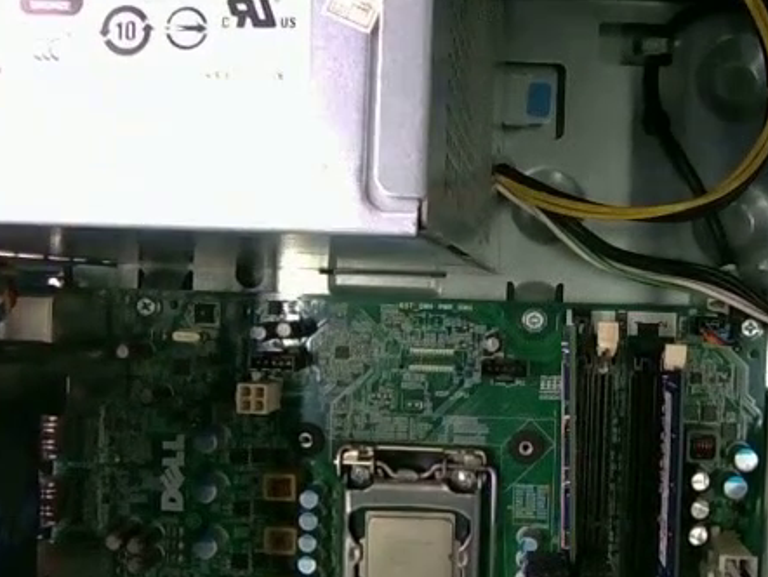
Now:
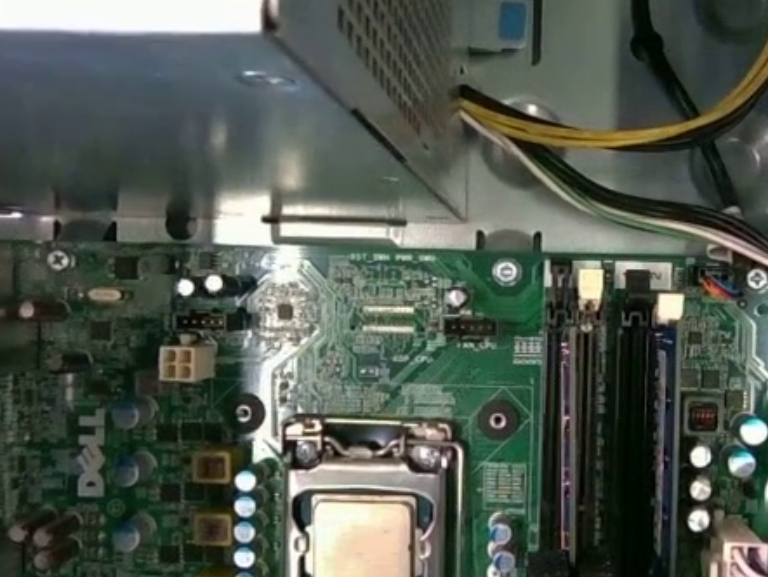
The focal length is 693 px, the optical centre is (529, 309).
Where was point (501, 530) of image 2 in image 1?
[528, 543]
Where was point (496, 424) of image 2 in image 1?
[524, 451]
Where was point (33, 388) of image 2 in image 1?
[123, 416]
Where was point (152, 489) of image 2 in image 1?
[225, 505]
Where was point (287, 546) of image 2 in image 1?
[343, 555]
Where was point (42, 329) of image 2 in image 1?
[131, 365]
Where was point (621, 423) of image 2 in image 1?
[632, 451]
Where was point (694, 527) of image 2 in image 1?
[694, 541]
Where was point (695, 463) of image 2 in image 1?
[696, 486]
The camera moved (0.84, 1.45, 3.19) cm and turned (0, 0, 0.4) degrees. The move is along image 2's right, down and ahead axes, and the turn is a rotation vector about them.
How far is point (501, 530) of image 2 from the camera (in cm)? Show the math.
Same point in image 1: (528, 543)
Lens distortion: small
Corrected for the turn = (528, 543) rotated by (0, 0, -0.4) degrees = (530, 543)
Disparity in x = 530 - 501 = 29 px
Pixels from centre = 530 - 529 = 1 px
Depth = (focal length × move right - pixels from centre × move ahead) / disparity = (693 × 0.84 - 1 × 3.19) / 29 = (582.12 - 3.19) / 29 = 578.93 / 29 = 20.0 cm
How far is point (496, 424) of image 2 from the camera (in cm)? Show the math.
Same point in image 1: (524, 451)
Lens distortion: small
Corrected for the turn = (524, 451) rotated by (0, 0, -0.4) degrees = (525, 451)
Disparity in x = 525 - 496 = 29 px
Pixels from centre = 525 - 529 = -4 px
Depth = (focal length × move right - pixels from centre × move ahead) / disparity = (693 × 0.84 - (-4) × 3.19) / 29 = (582.12 - (-12.76)) / 29 = 594.88 / 29 = 20.5 cm
